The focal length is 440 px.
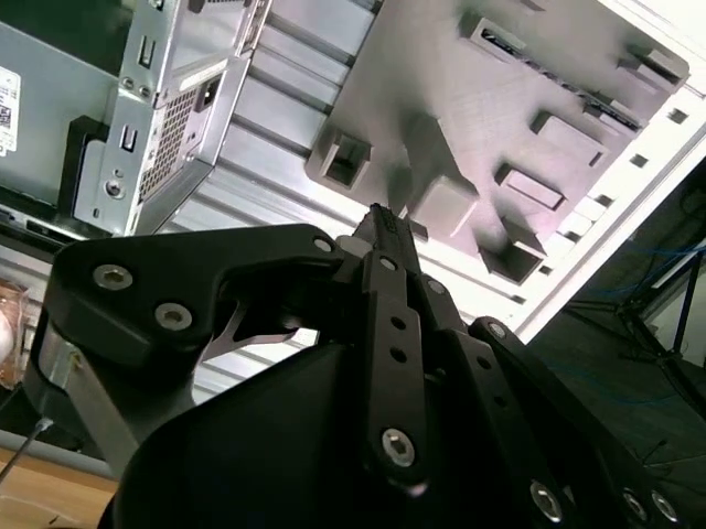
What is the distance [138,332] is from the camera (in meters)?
0.07

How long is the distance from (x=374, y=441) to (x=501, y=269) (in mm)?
333

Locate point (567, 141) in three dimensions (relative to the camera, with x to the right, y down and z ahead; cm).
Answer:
(16.4, -9.1, 32.9)

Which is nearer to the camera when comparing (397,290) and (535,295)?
(397,290)

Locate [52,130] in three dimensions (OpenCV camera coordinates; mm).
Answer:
(-137, -60, 198)

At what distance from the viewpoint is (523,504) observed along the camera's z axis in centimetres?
6.4

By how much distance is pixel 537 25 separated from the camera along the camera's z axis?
0.978 ft

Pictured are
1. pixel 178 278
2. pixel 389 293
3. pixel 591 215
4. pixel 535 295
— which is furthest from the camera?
pixel 535 295

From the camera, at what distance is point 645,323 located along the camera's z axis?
1.27m

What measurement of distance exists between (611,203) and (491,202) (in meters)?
0.11

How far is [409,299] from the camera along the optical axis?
128 millimetres

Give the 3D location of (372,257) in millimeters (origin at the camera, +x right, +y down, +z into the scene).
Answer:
(6, -1, 124)

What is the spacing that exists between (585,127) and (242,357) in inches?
15.62

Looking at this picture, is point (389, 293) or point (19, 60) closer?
point (389, 293)

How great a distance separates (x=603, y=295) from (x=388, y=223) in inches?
57.48

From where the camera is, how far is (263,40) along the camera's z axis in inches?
12.48

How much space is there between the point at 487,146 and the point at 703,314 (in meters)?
1.34

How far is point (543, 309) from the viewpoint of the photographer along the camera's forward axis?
435mm

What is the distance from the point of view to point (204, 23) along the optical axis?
191 millimetres

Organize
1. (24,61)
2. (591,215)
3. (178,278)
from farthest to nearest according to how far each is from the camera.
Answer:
1. (591,215)
2. (24,61)
3. (178,278)

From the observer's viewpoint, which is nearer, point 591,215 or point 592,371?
point 591,215

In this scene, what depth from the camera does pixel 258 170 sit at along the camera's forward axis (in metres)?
0.37

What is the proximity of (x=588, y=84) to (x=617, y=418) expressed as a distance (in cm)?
181.4
